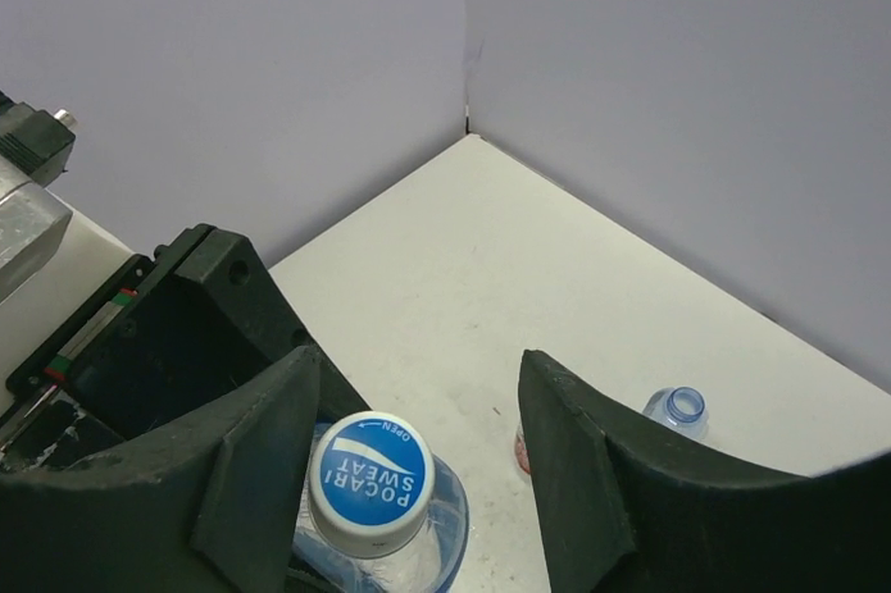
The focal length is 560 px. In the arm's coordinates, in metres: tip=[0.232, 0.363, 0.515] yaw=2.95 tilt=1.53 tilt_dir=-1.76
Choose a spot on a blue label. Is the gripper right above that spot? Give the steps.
Blue label: at (373, 459)
Spot straight below the gripper: below the image
Error right in the image ≈ -0.010 m
Error up in the image ≈ -0.029 m (measured parallel to the ground, though from here the point appears above the landing spot)
Image right, in the arm's axes = (cos(yaw), sin(yaw)) = (cos(2.95), sin(2.95)) = (-0.982, 0.190)
Image up, in the arm's axes = (-sin(yaw), cos(yaw)) = (-0.190, -0.982)
Move = error right × image right + error up × image up = -0.010 × (-0.982, 0.190) + (-0.029) × (-0.190, -0.982) = (0.015, 0.027) m
New position = tip + move = (0.232, 0.363) + (0.015, 0.027) = (0.247, 0.390) m
Length of the move = √(0.015² + 0.027²) = 0.031 m
Lined up (within 0.02 m)? 0.031 ≥ 0.02, so no
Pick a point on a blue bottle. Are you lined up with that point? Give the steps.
Blue bottle: at (385, 512)
Spot straight below the gripper: below the image
Error right in the image ≈ -0.006 m
Error up in the image ≈ -0.041 m (measured parallel to the ground, though from here the point appears above the landing spot)
Image right, in the arm's axes = (cos(yaw), sin(yaw)) = (cos(2.95), sin(2.95)) = (-0.982, 0.190)
Image up, in the arm's axes = (-sin(yaw), cos(yaw)) = (-0.190, -0.982)
Move = error right × image right + error up × image up = -0.006 × (-0.982, 0.190) + (-0.041) × (-0.190, -0.982) = (0.014, 0.039) m
New position = tip + move = (0.232, 0.363) + (0.014, 0.039) = (0.246, 0.402) m
Length of the move = √(0.014² + 0.039²) = 0.041 m
Lined up (within 0.02 m)? 0.041 ≥ 0.02, so no
